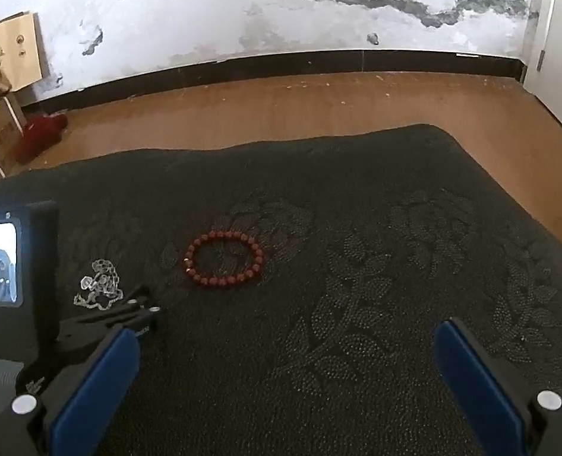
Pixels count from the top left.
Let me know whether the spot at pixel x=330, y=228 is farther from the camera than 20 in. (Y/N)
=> N
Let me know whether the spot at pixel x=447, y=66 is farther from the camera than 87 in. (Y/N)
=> N
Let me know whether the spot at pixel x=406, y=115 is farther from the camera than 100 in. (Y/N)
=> N
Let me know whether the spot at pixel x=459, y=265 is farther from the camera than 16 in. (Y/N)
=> N
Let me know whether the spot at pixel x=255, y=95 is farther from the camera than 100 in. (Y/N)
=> N
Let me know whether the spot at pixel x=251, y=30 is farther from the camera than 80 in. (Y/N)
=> N
